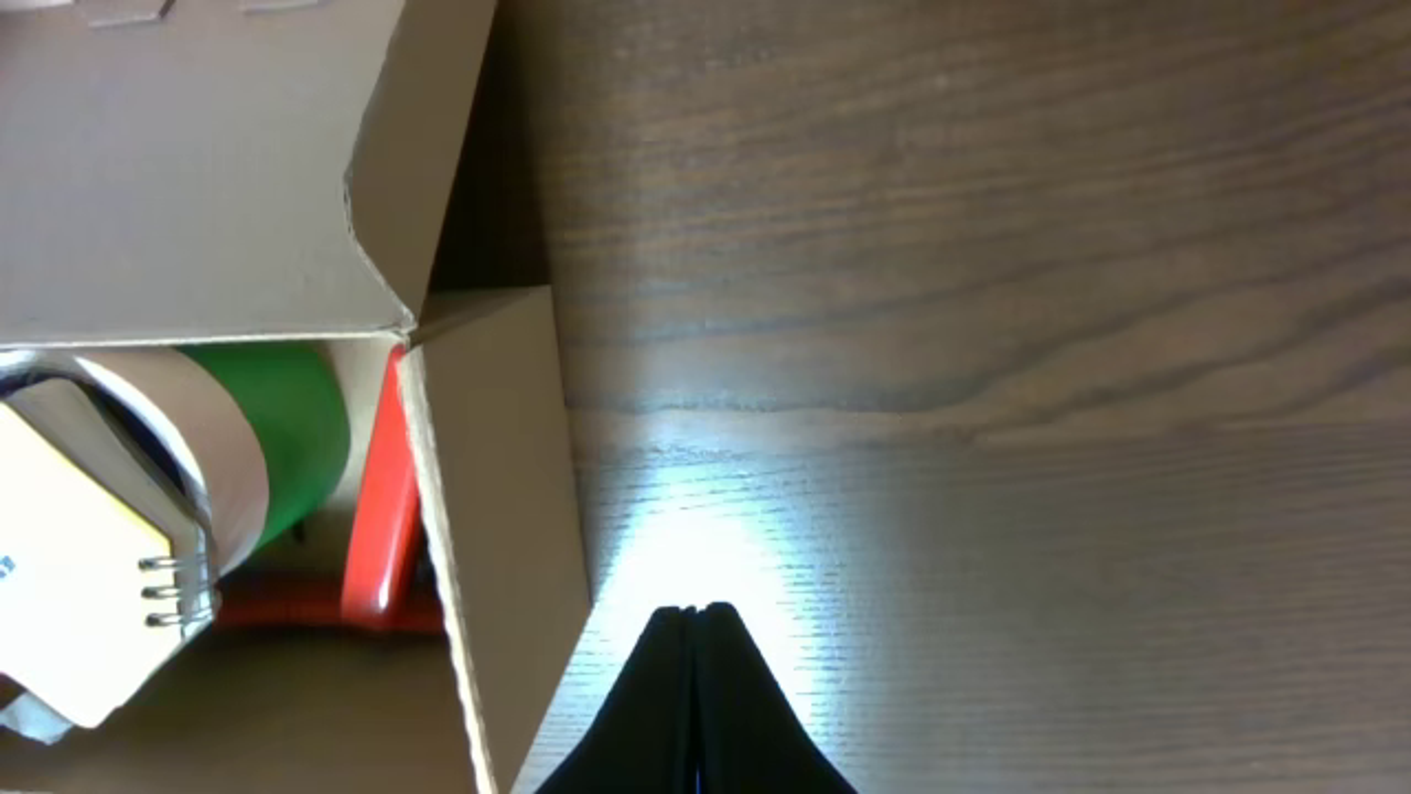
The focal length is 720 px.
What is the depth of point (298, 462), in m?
0.257
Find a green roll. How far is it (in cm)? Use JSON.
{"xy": [276, 378], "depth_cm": 25.4}
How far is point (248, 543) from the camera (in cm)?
23.8
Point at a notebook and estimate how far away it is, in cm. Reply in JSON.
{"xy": [104, 539], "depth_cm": 19.7}
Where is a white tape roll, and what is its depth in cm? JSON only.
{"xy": [148, 378], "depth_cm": 21.0}
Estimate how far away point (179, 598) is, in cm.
20.2
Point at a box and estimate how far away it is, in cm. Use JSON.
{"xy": [232, 140], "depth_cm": 19.7}
